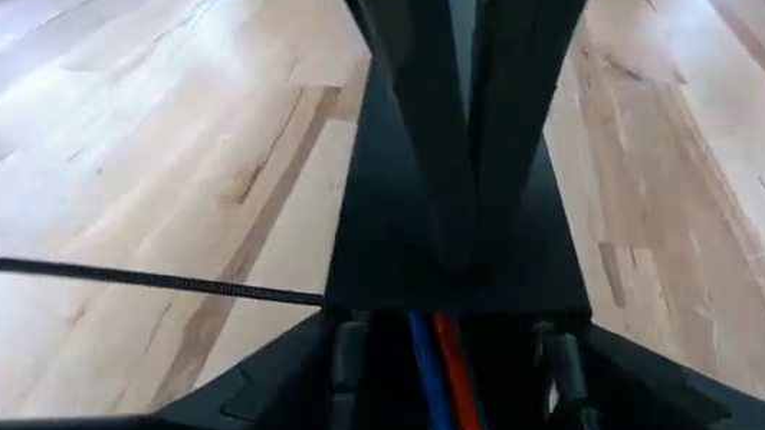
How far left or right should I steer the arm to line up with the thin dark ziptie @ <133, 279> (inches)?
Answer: 4.1 inches left
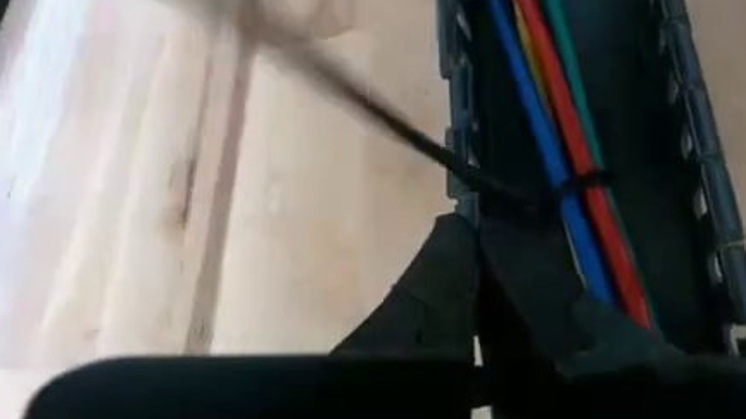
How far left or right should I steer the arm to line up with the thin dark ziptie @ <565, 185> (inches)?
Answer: 0.8 inches right
